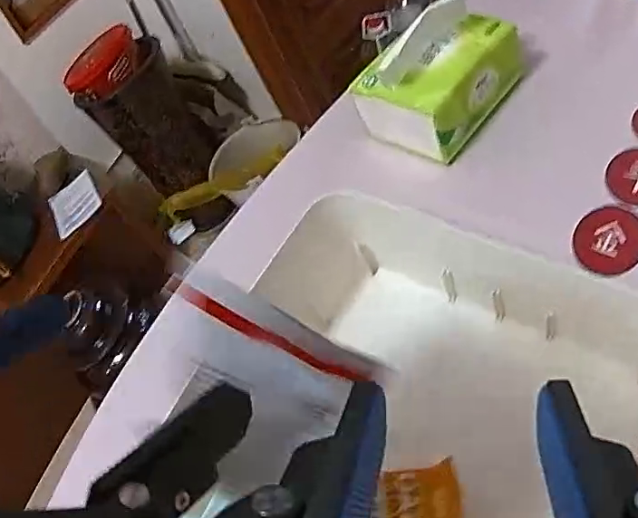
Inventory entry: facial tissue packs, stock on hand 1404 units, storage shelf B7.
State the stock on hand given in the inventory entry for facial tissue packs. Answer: 1404 units
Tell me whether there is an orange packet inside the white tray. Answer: Yes, there is
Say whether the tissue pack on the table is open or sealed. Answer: Open, with a tissue sticking out
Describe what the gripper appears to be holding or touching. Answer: A clear plastic bag with a red stripe
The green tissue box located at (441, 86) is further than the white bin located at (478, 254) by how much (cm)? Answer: 10.1
